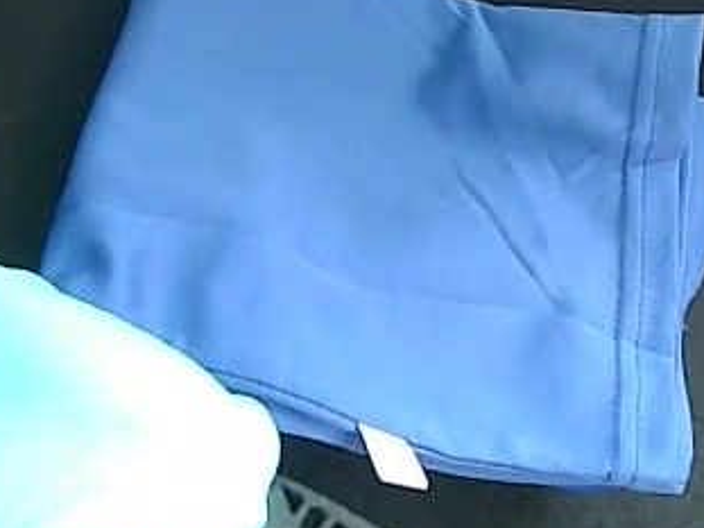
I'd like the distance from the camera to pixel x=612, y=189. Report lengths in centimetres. ~31 centimeters.
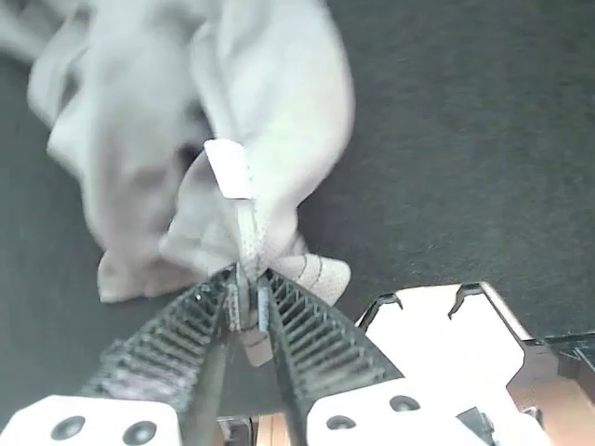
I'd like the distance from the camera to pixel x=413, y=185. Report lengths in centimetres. ~23 centimeters.
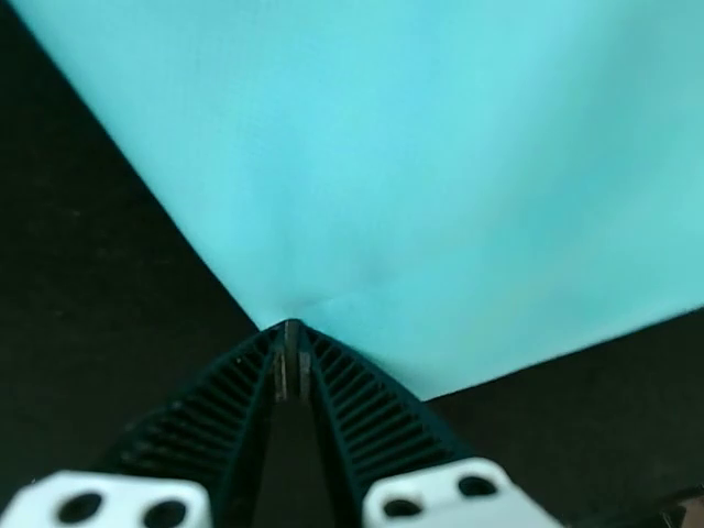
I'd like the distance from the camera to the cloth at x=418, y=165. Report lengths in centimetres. ~12 centimeters.
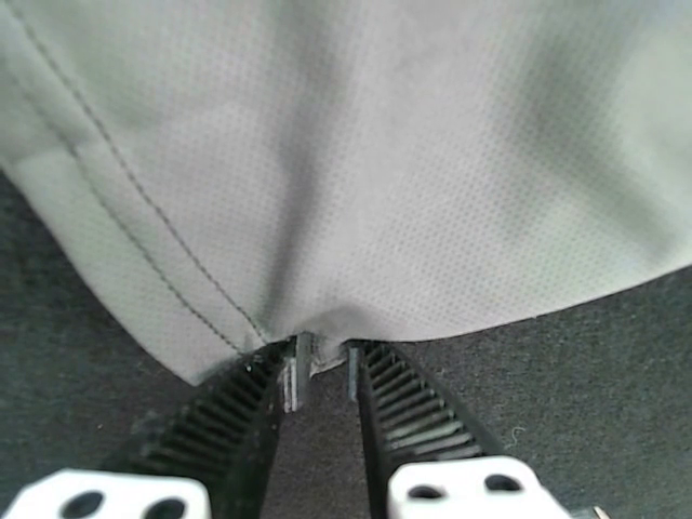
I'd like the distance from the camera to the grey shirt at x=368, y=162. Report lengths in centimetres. ~14 centimeters.
